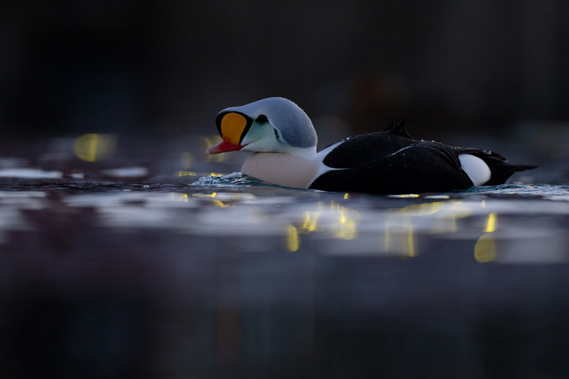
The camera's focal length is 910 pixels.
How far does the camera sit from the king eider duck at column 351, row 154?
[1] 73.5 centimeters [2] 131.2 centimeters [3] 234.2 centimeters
[2] 131.2 centimeters
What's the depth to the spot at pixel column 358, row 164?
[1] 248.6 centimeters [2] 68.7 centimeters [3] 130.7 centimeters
[3] 130.7 centimeters
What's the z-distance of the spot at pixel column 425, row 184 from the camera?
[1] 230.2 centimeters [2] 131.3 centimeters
[2] 131.3 centimeters
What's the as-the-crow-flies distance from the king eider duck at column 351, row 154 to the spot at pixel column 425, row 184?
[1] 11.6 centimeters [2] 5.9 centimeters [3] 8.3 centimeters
[1] 11.6 centimeters
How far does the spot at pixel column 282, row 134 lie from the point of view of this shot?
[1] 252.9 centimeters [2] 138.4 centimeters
[2] 138.4 centimeters
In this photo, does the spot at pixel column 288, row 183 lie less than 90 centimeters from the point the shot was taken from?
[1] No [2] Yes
[1] No
